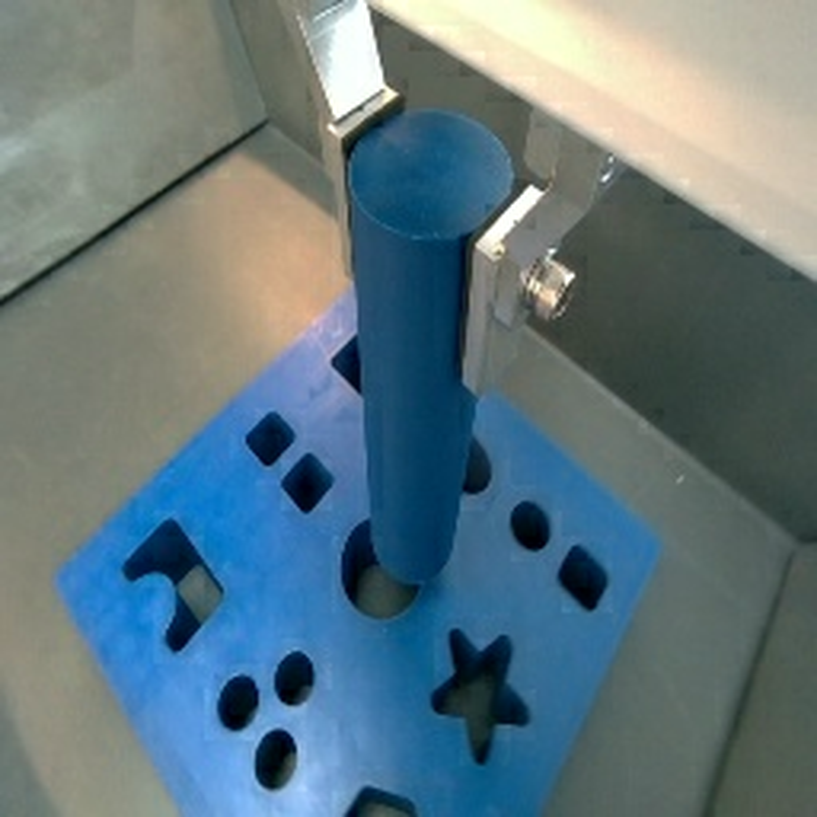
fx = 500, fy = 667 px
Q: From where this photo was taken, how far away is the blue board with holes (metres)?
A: 0.250 meters.
